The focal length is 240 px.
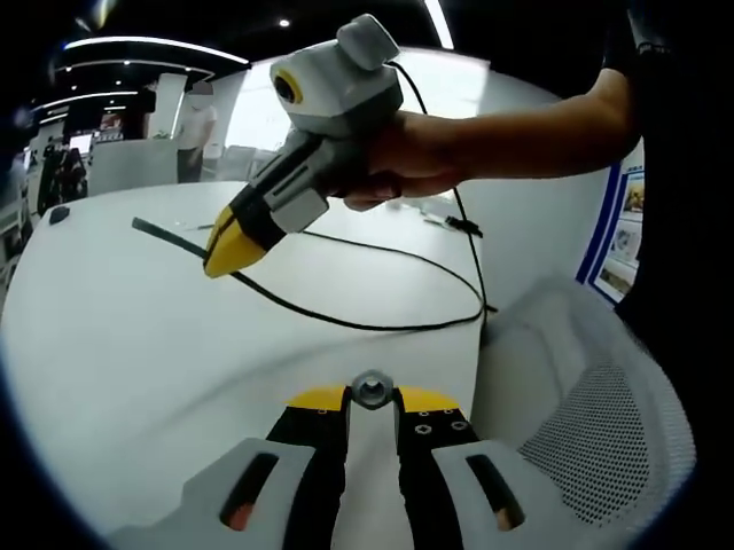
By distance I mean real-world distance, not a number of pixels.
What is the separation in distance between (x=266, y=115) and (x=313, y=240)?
3767 mm

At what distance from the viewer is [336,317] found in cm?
30.5

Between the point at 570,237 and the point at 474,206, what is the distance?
103.8 cm

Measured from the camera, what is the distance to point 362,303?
35.8cm

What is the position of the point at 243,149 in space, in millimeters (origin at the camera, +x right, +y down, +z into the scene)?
(-1747, -1765, 2642)

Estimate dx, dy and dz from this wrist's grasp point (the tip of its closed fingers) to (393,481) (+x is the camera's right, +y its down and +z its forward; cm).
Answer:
(1.3, 9.0, 1.6)

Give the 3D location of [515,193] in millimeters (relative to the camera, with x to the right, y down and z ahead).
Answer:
(1352, -808, 1899)

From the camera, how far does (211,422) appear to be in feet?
0.42

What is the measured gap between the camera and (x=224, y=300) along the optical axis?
25.9cm

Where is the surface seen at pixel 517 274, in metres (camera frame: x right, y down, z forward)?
(1.454, -0.044, 2.114)

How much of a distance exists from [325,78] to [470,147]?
112 mm

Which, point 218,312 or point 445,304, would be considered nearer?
point 218,312

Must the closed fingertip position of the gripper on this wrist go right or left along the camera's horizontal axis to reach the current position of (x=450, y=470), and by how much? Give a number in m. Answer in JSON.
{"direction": "right", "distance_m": 0.017}

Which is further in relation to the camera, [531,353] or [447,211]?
[447,211]

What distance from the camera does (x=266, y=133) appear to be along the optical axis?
301.8 cm

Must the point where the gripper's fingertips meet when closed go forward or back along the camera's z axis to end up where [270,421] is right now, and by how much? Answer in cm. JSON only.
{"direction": "forward", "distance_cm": 3.6}

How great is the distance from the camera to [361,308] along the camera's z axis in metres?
0.34

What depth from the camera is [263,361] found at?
0.667 ft

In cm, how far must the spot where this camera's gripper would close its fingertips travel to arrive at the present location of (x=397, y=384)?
12.6

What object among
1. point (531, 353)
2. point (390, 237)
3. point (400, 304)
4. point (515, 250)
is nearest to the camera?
point (531, 353)

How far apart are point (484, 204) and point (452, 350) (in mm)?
2159

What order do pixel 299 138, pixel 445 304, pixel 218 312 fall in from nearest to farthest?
1. pixel 299 138
2. pixel 218 312
3. pixel 445 304

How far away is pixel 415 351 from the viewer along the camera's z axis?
0.29 metres

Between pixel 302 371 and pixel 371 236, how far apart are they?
0.56 meters

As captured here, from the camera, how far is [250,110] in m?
3.02

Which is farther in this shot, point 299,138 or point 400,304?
point 400,304

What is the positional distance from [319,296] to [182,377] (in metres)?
0.22
